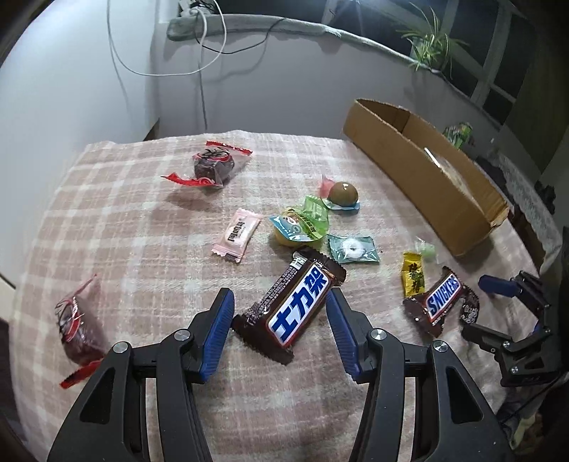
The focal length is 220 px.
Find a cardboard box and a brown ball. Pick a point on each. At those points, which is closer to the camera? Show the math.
Cardboard box: pixel (392, 135), depth ≈ 21.4 cm
Brown ball: pixel (342, 193), depth ≈ 19.2 cm
Compare the depths: 19.2 < 21.4
Answer: brown ball
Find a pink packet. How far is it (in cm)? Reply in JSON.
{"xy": [232, 242], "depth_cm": 15.4}
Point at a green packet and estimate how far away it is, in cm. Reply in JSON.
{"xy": [346, 249], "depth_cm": 16.6}
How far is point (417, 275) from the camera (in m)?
0.155
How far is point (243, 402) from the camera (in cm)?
9.4
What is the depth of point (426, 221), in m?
0.215
